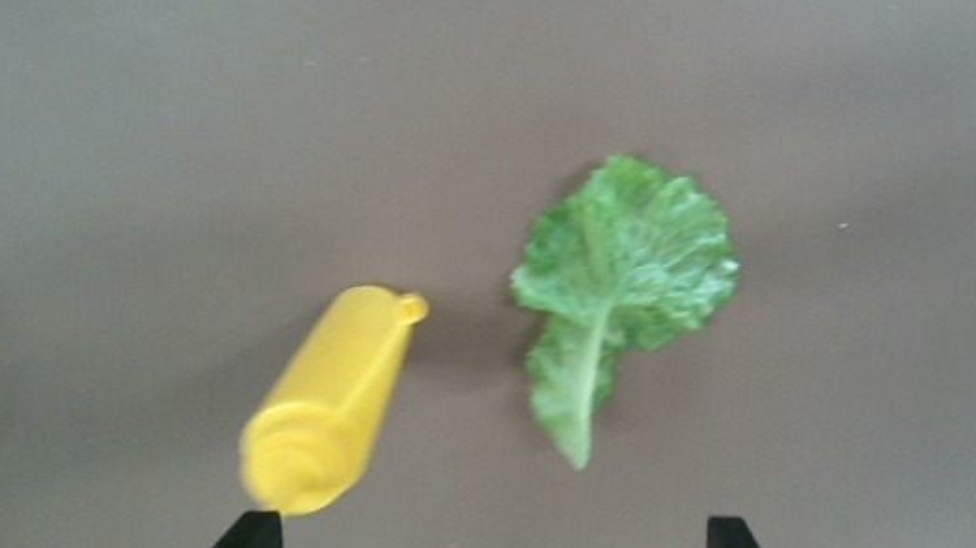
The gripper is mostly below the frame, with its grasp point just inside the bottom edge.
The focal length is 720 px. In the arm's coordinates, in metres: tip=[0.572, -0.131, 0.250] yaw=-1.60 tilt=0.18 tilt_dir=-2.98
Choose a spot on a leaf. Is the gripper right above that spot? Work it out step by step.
Leaf: at (628, 265)
Where the gripper would land: (508, 244)
Offset right in the picture ≈ 0.065 m
Offset up in the picture ≈ -0.008 m
Picture right, in the arm's axes = (cos(yaw), sin(yaw)) = (cos(-1.60), sin(-1.60)) = (-0.029, -1.000)
Picture up, in the arm's axes = (-sin(yaw), cos(yaw)) = (1.000, -0.029)
Move = offset right × picture right + offset up × picture up = 0.065 × (-0.029, -1.000) + (-0.008) × (1.000, -0.029) = (-0.010, -0.065) m
New position = tip + move = (0.572, -0.131) + (-0.010, -0.065) = (0.562, -0.196) m
Distance to move = √((-0.010)² + (-0.065)²) = 0.066 m
Lined up (within 0.02 m)? 0.066 ≥ 0.02, so no
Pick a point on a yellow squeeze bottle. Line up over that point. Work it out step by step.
Yellow squeeze bottle: at (310, 435)
Where the gripper would land: (508, 244)
Offset right in the picture ≈ -0.075 m
Offset up in the picture ≈ -0.034 m
Picture right, in the arm's axes = (cos(yaw), sin(yaw)) = (cos(-1.60), sin(-1.60)) = (-0.029, -1.000)
Picture up, in the arm's axes = (-sin(yaw), cos(yaw)) = (1.000, -0.029)
Move = offset right × picture right + offset up × picture up = -0.075 × (-0.029, -1.000) + (-0.034) × (1.000, -0.029) = (-0.032, 0.076) m
New position = tip + move = (0.572, -0.131) + (-0.032, 0.076) = (0.540, -0.055) m
Distance to move = √((-0.032)² + 0.076²) = 0.082 m
Lined up to begin with (within 0.02 m)? 0.082 ≥ 0.02, so no
